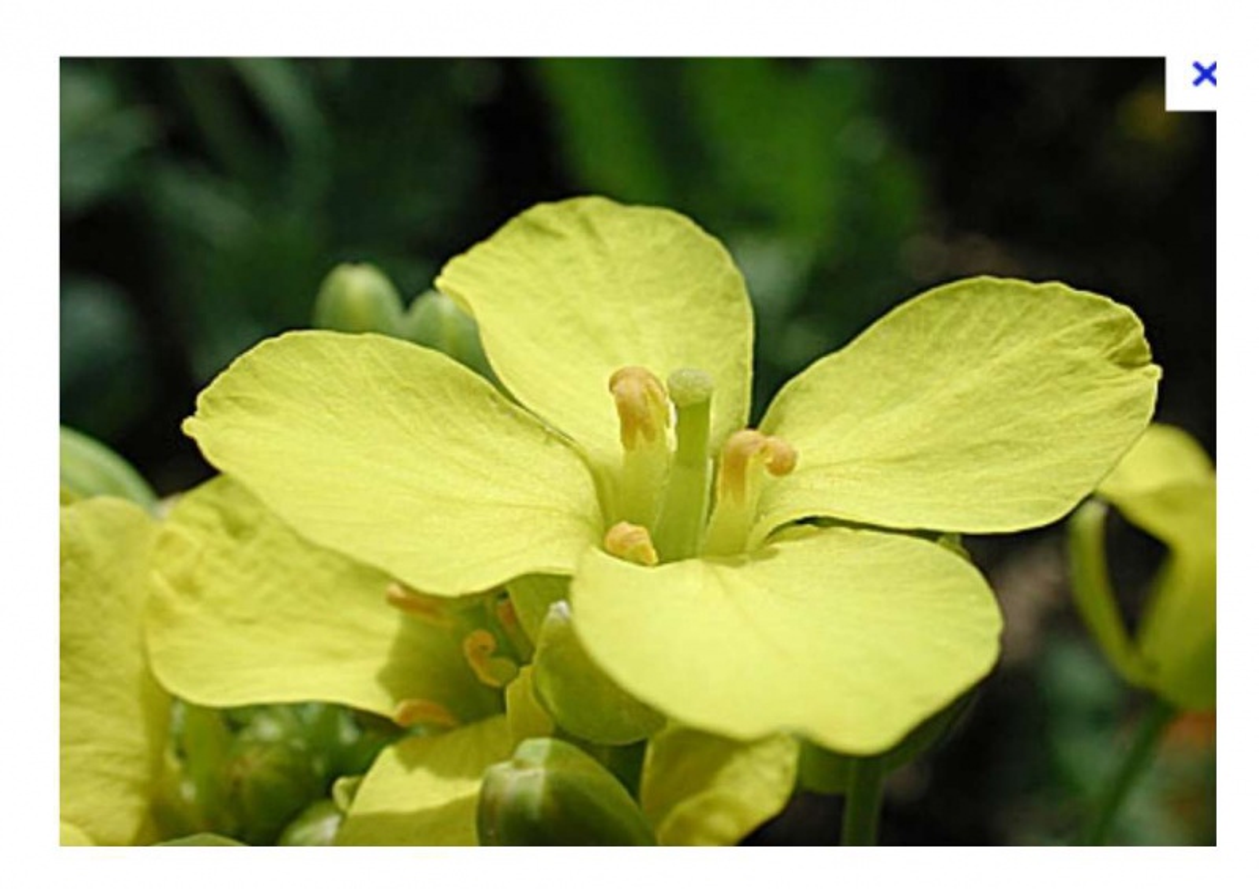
**Question:** What's the z-distance of the four-petaled flower at pixel (682, 474) from the camera? A rough figure will do.
**Answer:** About 7 centimetres

